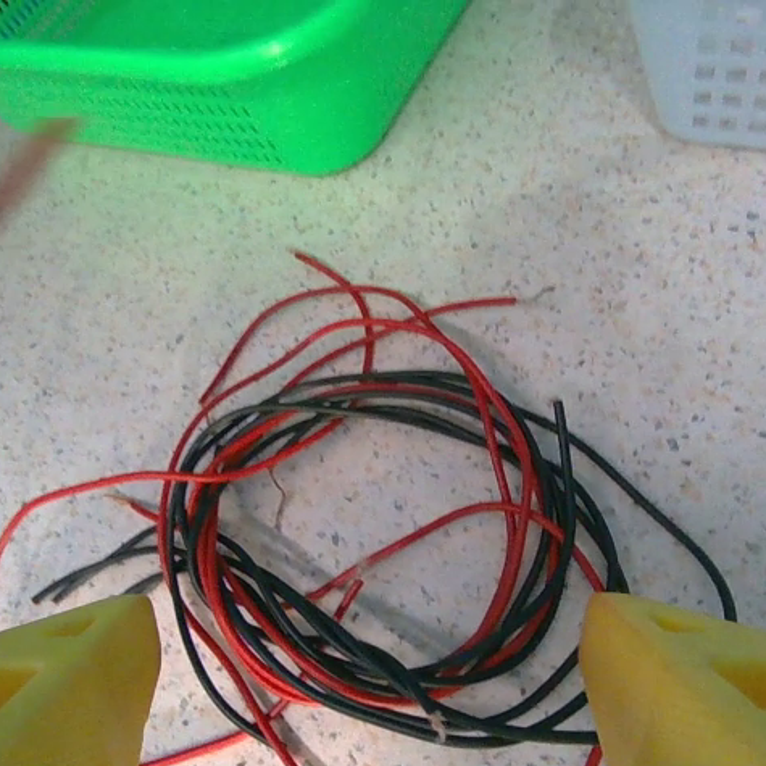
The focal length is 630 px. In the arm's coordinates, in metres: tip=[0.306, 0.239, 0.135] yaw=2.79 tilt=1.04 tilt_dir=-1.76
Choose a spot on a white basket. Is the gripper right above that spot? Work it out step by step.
White basket: pixel (755, 73)
Spot straight below the gripper: (480, 709)
Error right in the image ≈ 0.123 m
Error up in the image ≈ 0.188 m
Image right, in the arm's axes = (cos(yaw), sin(yaw)) = (cos(2.79), sin(2.79)) = (-0.939, 0.344)
Image up, in the arm's axes = (-sin(yaw), cos(yaw)) = (-0.344, -0.939)
Move = error right × image right + error up × image up = 0.123 × (-0.939, 0.344) + 0.188 × (-0.344, -0.939) = (-0.180, -0.134) m
Goal = tip + move = (0.306, 0.239) + (-0.180, -0.134) = (0.126, 0.105) m
Length of the move = √((-0.180)² + (-0.134)²) = 0.224 m
Lined up (within 0.02 m)? 0.224 ≥ 0.02, so no
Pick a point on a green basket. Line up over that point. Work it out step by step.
Green basket: pixel (271, 84)
Spot straight below the gripper: (480, 709)
Error right in the image ≈ -0.050 m
Error up in the image ≈ 0.226 m
Image right, in the arm's axes = (cos(yaw), sin(yaw)) = (cos(2.79), sin(2.79)) = (-0.939, 0.344)
Image up, in the arm's axes = (-sin(yaw), cos(yaw)) = (-0.344, -0.939)
Move = error right × image right + error up × image up = -0.050 × (-0.939, 0.344) + 0.226 × (-0.344, -0.939) = (-0.031, -0.229) m
Goal = tip + move = (0.306, 0.239) + (-0.031, -0.229) = (0.275, 0.010) m
Length of the move = √((-0.031)² + (-0.229)²) = 0.231 m
Lined up before moving (within 0.02 m)? 0.231 ≥ 0.02, so no
